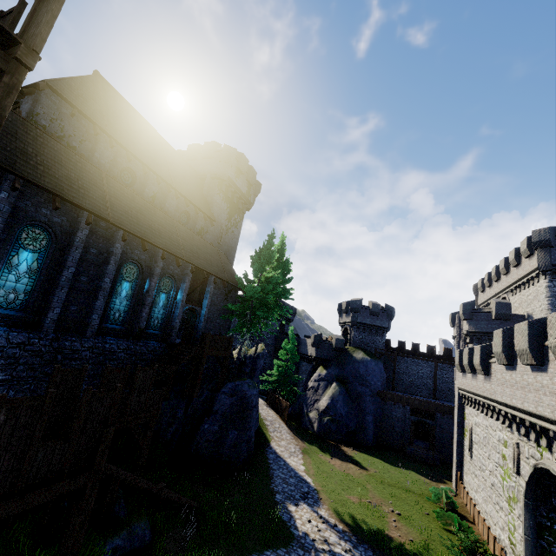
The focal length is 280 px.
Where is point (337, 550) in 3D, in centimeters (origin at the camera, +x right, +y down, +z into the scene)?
(296, 1356, 1384)

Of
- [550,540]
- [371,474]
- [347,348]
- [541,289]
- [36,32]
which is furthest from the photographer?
[347,348]

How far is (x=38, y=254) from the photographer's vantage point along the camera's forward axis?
12.2 m

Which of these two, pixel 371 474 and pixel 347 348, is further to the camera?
pixel 347 348

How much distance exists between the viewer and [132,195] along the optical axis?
693 inches

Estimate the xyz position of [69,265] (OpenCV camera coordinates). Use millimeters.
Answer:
(-9712, -588, 12977)

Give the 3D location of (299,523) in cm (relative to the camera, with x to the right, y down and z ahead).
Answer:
(118, 1361, 1541)

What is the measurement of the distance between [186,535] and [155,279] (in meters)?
13.0

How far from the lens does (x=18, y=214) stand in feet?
37.5

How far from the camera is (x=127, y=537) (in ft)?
31.6

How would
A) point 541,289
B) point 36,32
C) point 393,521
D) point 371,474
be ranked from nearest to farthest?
point 36,32 → point 393,521 → point 371,474 → point 541,289

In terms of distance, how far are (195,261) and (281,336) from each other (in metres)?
35.6

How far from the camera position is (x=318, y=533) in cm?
1483

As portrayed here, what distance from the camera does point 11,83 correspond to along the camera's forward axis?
18.2 feet

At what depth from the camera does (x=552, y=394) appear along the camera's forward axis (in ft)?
34.7

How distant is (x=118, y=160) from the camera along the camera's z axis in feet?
60.4

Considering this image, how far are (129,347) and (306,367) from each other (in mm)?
33665

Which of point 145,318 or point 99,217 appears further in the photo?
point 145,318

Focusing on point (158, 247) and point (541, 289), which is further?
point (541, 289)

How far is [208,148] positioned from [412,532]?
115 ft

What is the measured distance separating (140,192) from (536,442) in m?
26.6

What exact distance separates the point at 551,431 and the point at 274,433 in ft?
73.0

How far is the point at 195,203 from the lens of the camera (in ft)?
81.9
